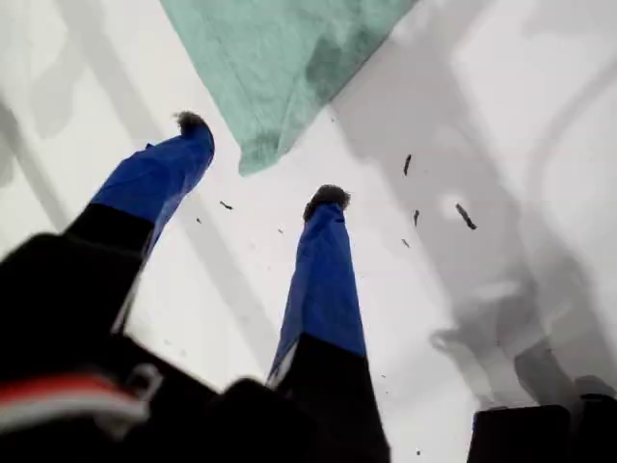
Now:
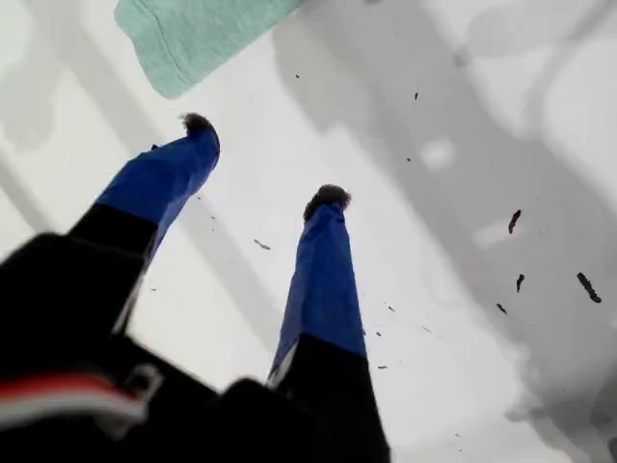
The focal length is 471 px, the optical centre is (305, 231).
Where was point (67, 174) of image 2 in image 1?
[78, 155]
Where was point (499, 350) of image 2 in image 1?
[418, 279]
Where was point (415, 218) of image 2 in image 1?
[348, 165]
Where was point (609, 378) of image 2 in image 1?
[502, 293]
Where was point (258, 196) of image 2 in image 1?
[230, 159]
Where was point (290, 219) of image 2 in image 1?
[255, 177]
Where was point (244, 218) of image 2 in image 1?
[219, 180]
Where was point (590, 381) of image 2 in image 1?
[488, 298]
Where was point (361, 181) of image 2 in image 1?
[307, 137]
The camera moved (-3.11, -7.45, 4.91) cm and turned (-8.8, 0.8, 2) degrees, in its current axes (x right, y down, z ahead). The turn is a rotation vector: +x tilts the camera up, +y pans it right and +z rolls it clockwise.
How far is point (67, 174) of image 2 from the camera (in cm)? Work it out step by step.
In image 1: (78, 155)
Lens distortion: small
Without the rotation = (78, 155) rotated by (8.8, -0.8, -2) degrees = (57, 86)
Disparity in y = 86 - 174 = -88 px
Pixels from centre = 86 - 231 = -145 px
Depth = (focal length * move down - pixels from centre * move ahead) / disparity = (471 * (-7.45) - (-145) * 4.91) / (-88) = (-3508.95 - (-711.95)) / (-88) = -2797 / (-88) = 31.8 cm
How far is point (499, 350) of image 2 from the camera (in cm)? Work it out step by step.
In image 1: (418, 279)
Lens distortion: small
Without the rotation = (418, 279) rotated by (8.8, -0.8, -2) degrees = (411, 203)
Disparity in y = 203 - 350 = -147 px
Pixels from centre = 203 - 231 = -28 px
Depth = (focal length * move down - pixels from centre * move ahead) / disparity = (471 * (-7.45) - (-28) * 4.91) / (-147) = (-3508.95 - (-137.48)) / (-147) = -3371.47 / (-147) = 22.9 cm
